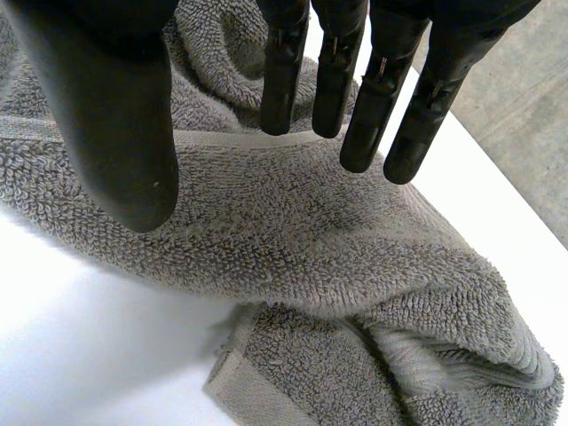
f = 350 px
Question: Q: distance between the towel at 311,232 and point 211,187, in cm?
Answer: ~4.9cm

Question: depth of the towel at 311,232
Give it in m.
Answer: Its depth is about 0.158m.

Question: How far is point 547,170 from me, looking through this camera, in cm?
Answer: That's 56.5cm.

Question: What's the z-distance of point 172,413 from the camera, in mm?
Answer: Estimated at 136mm.

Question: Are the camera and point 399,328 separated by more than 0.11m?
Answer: Yes.

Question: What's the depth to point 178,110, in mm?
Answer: It's 189mm away.

